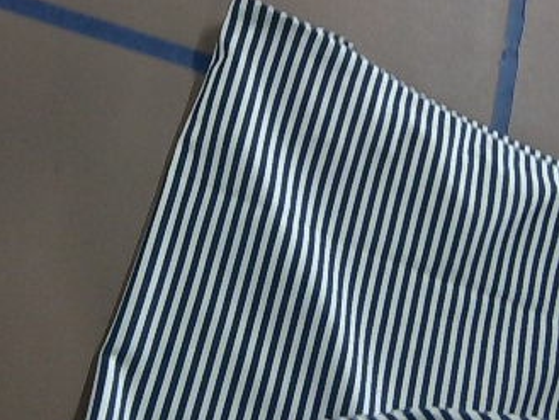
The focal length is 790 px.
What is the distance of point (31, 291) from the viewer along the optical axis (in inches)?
12.96

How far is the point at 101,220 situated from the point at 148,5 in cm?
10.3

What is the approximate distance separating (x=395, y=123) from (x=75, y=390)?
0.176 meters

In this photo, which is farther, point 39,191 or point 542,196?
point 542,196

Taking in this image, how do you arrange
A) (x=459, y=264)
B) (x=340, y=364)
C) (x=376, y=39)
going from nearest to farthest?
1. (x=340, y=364)
2. (x=459, y=264)
3. (x=376, y=39)

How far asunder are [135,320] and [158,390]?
2.9 cm

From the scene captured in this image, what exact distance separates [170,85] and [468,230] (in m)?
0.150

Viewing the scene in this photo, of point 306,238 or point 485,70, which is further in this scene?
point 485,70

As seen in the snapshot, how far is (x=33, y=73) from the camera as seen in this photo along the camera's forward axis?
349 millimetres

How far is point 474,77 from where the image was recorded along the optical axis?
1.265ft

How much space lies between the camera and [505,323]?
0.355 meters

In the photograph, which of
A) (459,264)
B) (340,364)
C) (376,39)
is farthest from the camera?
(376,39)

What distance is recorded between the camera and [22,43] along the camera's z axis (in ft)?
1.149

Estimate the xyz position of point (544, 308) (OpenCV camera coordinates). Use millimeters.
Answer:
(121, 45, 359)

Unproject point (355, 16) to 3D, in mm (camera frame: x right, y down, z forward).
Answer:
(37, -95, 381)

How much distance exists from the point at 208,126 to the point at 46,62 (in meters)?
0.076

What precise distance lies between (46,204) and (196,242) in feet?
0.210

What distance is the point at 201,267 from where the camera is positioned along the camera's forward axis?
337 millimetres

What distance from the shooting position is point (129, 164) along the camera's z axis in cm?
34.6

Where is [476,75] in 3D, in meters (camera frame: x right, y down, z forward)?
(0.098, -0.067, 0.386)

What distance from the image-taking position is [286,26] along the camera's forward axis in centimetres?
36.1

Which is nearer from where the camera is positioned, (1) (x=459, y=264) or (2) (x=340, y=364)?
(2) (x=340, y=364)

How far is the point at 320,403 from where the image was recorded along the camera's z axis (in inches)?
13.00
